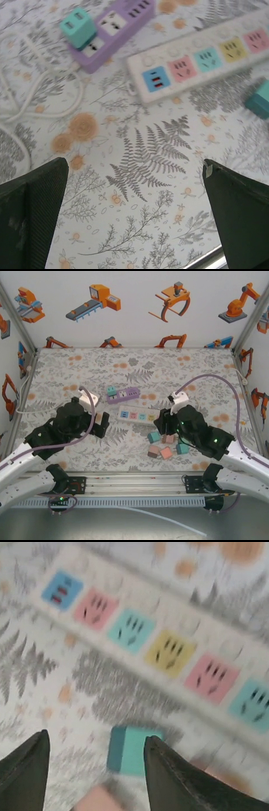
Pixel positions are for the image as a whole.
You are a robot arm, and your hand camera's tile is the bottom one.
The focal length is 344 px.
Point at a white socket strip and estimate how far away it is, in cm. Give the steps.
Pixel: (185, 665)
Endpoints: (167, 691), (215, 619)
Apparent span = √((215 - 167)² + (691 - 619)²) = 87 px
Actual span ≈ 7.6 cm
Depth = focal length × actual span / apparent span = 344 × 7.6 / 87 = 30.1 cm
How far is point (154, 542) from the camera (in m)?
0.357
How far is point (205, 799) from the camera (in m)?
0.078
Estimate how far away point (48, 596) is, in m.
0.343
